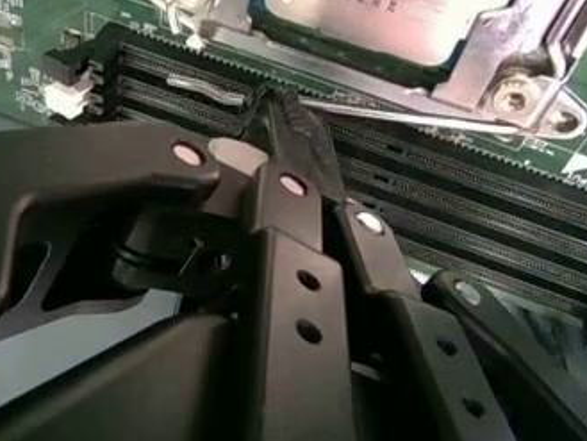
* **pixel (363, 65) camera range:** 148 millimeters.
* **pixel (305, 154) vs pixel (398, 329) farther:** Pixel (305, 154).
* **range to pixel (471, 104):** 147 millimeters.
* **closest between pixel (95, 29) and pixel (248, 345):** Pixel (248, 345).
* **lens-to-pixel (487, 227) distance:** 177 millimeters.
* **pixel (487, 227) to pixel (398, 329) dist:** 83 millimeters.
